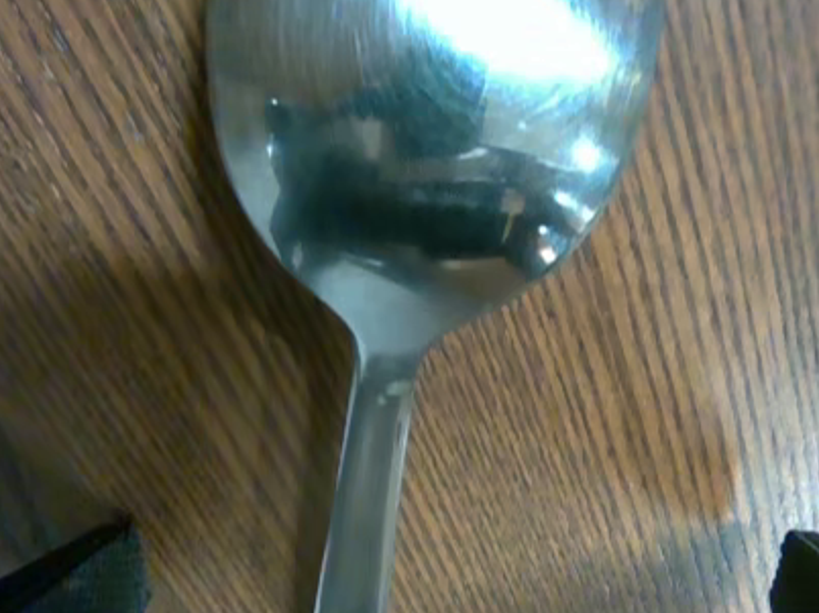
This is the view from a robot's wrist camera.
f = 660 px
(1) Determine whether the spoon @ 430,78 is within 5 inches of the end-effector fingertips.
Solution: yes
